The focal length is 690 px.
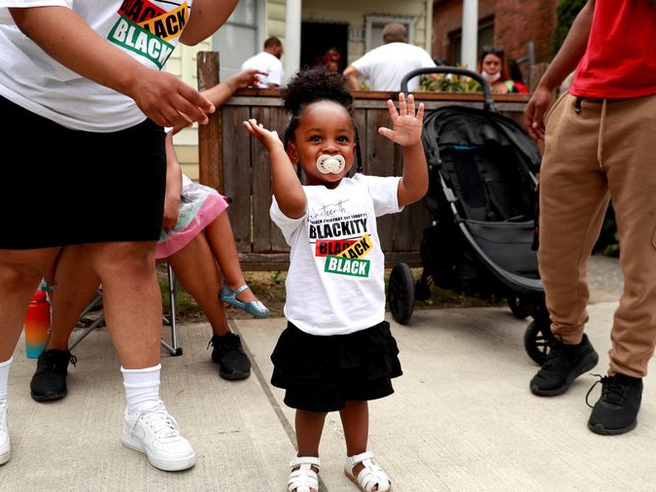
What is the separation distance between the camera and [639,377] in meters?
2.50

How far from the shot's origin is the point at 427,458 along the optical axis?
2196mm

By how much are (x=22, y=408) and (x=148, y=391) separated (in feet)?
2.23

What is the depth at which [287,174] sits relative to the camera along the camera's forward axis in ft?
5.95

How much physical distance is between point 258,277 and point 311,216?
322 cm

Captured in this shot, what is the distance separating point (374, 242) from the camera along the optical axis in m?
1.96

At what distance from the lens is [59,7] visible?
1.64 meters

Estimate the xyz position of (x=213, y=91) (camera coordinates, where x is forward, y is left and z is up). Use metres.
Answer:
(3.84, 0.64, 0.86)

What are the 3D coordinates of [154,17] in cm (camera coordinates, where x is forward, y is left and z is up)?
(191, 48, 64)

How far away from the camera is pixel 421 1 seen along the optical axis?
1046 centimetres

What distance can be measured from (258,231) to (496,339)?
1.58 m

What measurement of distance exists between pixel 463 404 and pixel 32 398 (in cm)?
165

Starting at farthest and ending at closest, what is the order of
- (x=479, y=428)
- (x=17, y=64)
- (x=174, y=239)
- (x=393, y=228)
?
(x=393, y=228)
(x=174, y=239)
(x=479, y=428)
(x=17, y=64)

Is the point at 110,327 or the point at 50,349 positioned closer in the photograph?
the point at 110,327

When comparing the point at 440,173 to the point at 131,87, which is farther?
the point at 440,173

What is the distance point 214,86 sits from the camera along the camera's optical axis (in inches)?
161

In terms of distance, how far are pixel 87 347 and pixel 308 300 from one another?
183 centimetres

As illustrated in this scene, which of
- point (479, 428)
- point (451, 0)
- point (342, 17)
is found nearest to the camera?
point (479, 428)

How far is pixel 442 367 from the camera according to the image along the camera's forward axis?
311 cm

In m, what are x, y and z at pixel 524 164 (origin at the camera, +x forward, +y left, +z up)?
(3.93, -1.11, 0.46)

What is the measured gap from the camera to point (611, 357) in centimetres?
254

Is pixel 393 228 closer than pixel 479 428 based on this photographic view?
No

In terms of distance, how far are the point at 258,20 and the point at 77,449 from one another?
7545 millimetres
